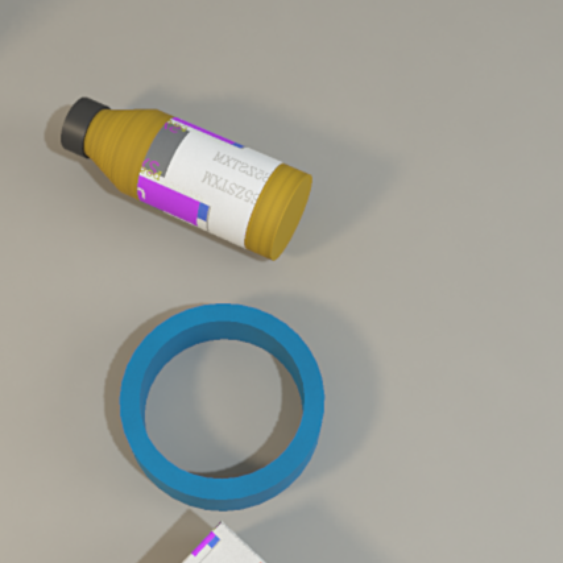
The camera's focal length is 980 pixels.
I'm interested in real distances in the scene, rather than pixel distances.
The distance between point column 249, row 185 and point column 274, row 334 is 3 in.
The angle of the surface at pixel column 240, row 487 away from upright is 90 deg.
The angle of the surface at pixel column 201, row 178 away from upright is 62 deg.
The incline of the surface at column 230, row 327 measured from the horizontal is 89 deg.
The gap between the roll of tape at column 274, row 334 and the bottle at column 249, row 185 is 1 in.
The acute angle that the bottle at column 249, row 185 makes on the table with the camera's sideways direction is 26 deg.
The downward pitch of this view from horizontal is 65 deg.
